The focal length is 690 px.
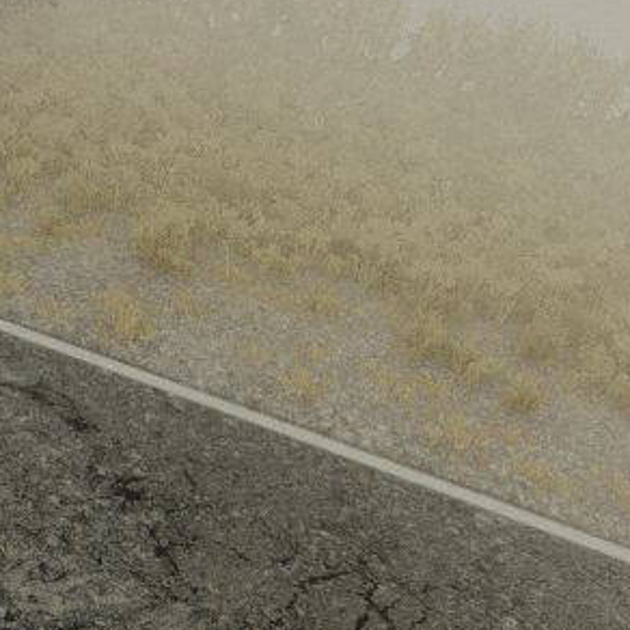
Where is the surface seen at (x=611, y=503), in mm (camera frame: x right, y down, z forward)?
(2751, 1804, 6889)

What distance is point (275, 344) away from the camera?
7.80 m

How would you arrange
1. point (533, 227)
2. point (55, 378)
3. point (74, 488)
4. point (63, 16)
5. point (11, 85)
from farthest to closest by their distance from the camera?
point (63, 16)
point (11, 85)
point (533, 227)
point (55, 378)
point (74, 488)

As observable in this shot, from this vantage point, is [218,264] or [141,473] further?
[218,264]

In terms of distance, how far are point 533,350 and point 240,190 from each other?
4.54 m

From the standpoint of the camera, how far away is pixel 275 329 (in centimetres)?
804

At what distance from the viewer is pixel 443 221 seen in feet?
35.4

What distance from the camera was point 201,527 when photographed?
5243mm

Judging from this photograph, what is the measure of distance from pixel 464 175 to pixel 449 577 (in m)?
9.39

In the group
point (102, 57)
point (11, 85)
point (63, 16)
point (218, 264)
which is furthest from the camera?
point (63, 16)

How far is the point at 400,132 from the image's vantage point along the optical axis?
12976 mm

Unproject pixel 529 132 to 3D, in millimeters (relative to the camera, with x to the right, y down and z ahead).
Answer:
(4309, -3733, 15232)

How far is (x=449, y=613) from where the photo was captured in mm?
5162

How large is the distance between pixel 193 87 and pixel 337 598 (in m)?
10.9

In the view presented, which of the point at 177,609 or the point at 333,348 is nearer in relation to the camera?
the point at 177,609

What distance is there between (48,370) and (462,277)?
5.22m

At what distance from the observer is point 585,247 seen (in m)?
10.8

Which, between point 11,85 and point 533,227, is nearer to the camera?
point 533,227

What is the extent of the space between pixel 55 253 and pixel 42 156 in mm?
2334

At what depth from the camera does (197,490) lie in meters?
5.55

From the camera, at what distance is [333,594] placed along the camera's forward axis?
16.5ft

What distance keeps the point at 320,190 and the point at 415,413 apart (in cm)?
519

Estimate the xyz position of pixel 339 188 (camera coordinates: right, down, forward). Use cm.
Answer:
(32, -197, 1114)
